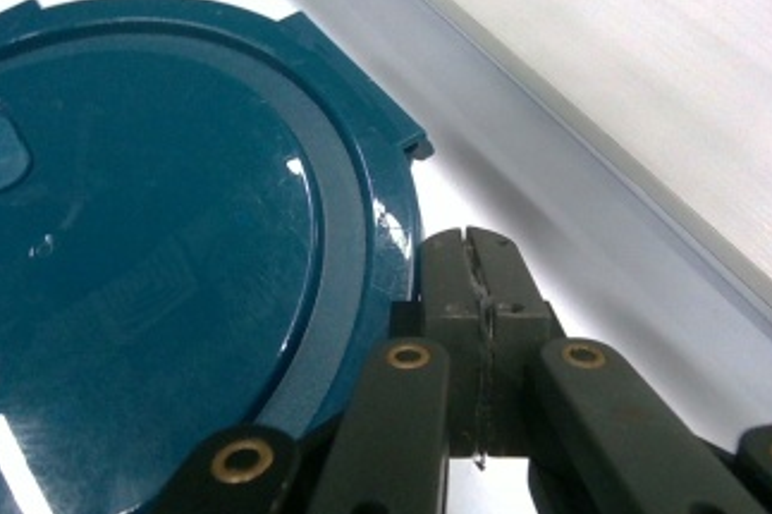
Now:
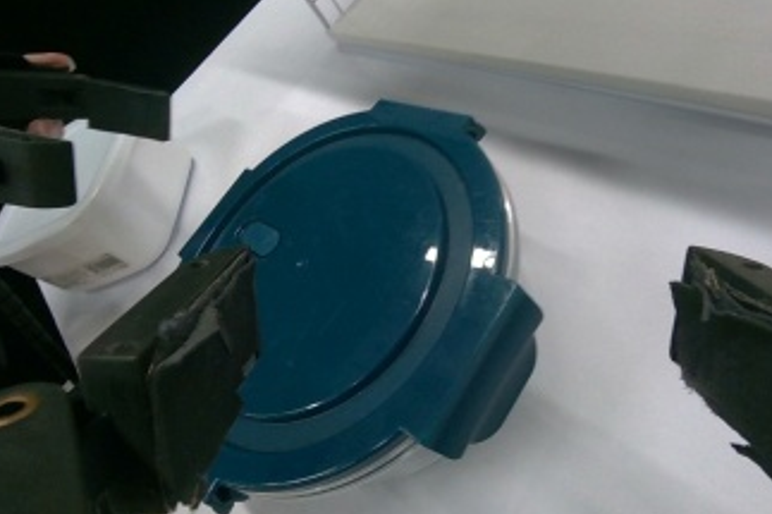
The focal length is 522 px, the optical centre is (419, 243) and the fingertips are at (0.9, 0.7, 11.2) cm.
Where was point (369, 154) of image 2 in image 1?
[240, 98]
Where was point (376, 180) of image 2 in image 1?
[232, 154]
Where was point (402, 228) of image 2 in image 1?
[239, 280]
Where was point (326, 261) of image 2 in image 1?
[90, 257]
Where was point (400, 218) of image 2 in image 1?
[242, 257]
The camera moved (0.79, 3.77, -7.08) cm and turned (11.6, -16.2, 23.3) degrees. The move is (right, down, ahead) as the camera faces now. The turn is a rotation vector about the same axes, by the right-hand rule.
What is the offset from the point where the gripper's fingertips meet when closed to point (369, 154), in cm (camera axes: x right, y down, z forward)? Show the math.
Match in image 1: (240, 98)
Lens distortion: small
Without the rotation = (240, 98) rotated by (-11.6, 16.2, -23.3) degrees = (375, 257)
Parallax in y = 257 - 154 = 103 px
Pixels from centre = 257 - 243 = 14 px
Depth = (focal length * move down - pixels from centre * move ahead) / parallax = (522 * 3.77 - 14 * (-7.08)) / 103 = (1967.94 - (-99.12)) / 103 = 2067.06 / 103 = 20.1 cm
Right of the camera = (x - centre x) * depth / focal length = (369 - 419) * 20.1 / 522 = -1.9 cm
Down from the camera = (y - centre y) * depth / focal length = (154 - 243) * 20.1 / 522 = -3.4 cm
Offset = (right, down, depth) - fingertips = (-1.9, -3.4, 20.1) - (0.9, 0.7, 11.2) = (-2.8, -4.1, 8.9) cm
If I closed now, would that point be between the fingertips? no
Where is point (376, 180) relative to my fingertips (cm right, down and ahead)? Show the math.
Match in image 1: (232, 154)
Lens distortion: small
Without the rotation = (232, 154) rotated by (-11.6, 16.2, -23.3) degrees = (386, 308)
Parallax in y = 308 - 180 = 128 px
Pixels from centre = 308 - 243 = 65 px
Depth = (focal length * move down - pixels from centre * move ahead) / parallax = (522 * 3.77 - 65 * (-7.08)) / 128 = (1967.94 - (-460.2)) / 128 = 2428.14 / 128 = 19.0 cm
Right of the camera = (x - centre x) * depth / focal length = (376 - 419) * 19.0 / 522 = -1.6 cm
Down from the camera = (y - centre y) * depth / focal length = (180 - 243) * 19.0 / 522 = -2.3 cm
Offset = (right, down, depth) - fingertips = (-1.6, -2.3, 19.0) - (0.9, 0.7, 11.2) = (-2.5, -3.0, 7.8) cm
If I closed now, would that point be between the fingertips? no
